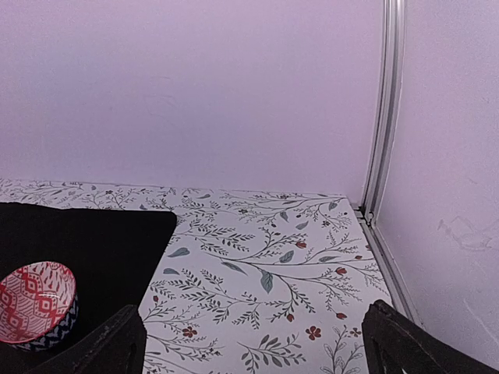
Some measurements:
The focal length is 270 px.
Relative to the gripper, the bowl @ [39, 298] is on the left.
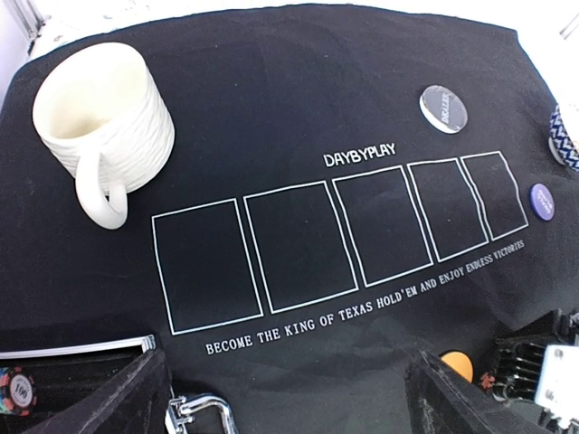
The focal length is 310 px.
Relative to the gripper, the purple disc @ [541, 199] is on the right.
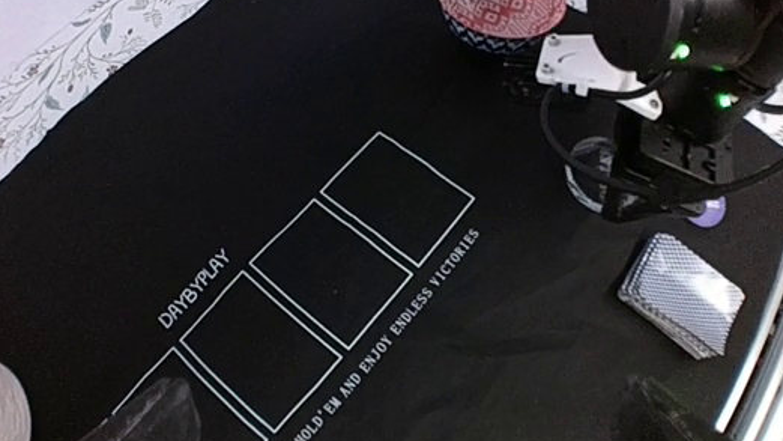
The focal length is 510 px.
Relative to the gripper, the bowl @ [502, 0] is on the right.
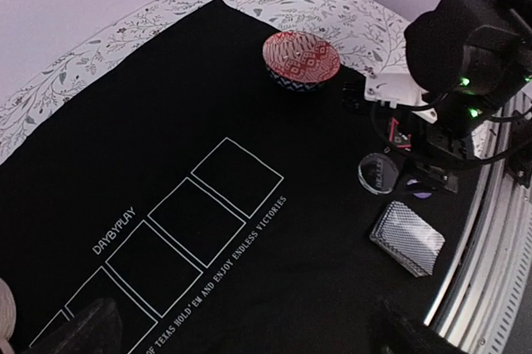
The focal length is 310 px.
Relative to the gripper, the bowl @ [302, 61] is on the right.
